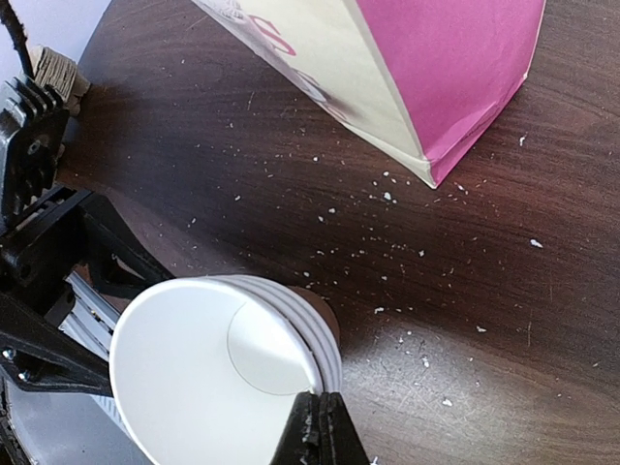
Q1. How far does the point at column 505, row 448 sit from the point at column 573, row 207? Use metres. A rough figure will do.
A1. 0.17 m

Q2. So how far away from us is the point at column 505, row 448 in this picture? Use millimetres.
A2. 161 mm

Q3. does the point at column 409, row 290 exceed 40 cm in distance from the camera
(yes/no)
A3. no

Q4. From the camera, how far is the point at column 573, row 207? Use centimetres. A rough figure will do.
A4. 17 cm

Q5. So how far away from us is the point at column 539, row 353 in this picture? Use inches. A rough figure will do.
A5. 6 in

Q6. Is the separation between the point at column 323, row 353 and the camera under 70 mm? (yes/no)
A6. no

